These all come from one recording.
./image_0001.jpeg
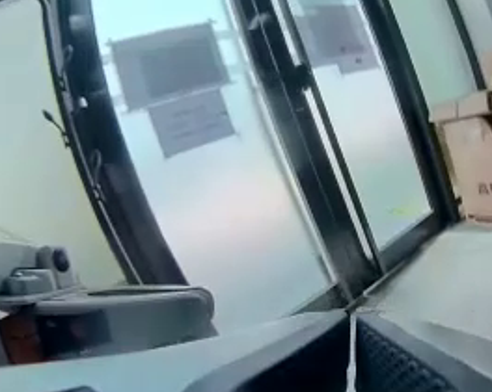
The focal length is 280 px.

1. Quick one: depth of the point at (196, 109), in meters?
1.16m
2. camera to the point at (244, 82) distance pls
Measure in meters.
1.21m
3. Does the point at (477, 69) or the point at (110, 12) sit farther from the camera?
the point at (477, 69)
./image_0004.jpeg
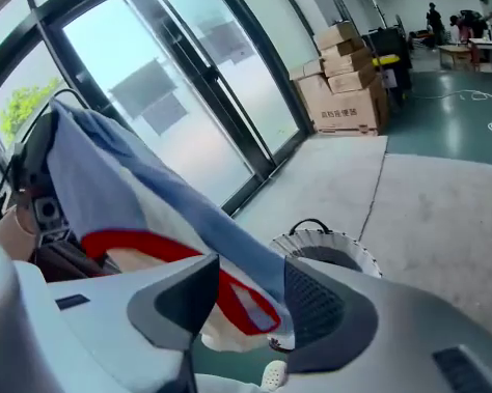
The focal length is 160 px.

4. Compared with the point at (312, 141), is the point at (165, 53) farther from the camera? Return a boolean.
false
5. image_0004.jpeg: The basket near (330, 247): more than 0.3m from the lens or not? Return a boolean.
true
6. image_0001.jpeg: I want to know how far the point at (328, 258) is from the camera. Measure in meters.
1.25m
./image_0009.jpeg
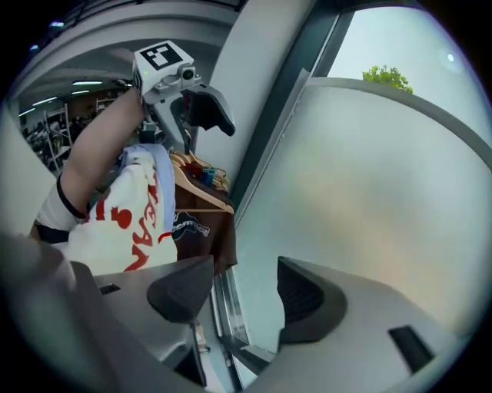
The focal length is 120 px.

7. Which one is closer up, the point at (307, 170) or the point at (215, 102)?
the point at (215, 102)
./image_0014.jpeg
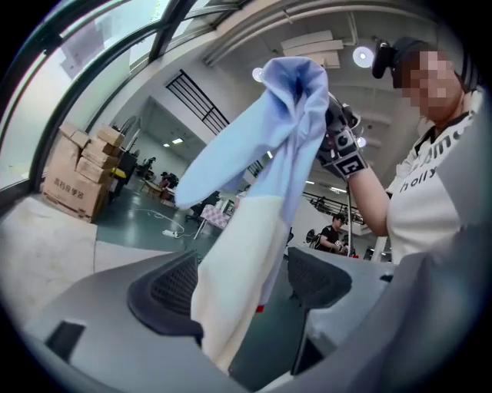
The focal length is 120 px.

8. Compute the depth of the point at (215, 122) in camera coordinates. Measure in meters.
3.88m
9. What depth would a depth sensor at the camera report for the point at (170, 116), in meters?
2.76m
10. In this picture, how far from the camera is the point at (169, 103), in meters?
2.42m
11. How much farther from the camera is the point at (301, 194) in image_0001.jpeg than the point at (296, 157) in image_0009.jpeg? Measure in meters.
0.86m
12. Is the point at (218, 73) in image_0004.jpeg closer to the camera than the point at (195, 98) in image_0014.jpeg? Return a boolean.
true
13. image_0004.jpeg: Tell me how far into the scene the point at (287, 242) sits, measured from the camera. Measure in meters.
0.58m
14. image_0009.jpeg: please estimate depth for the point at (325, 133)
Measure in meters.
0.28m
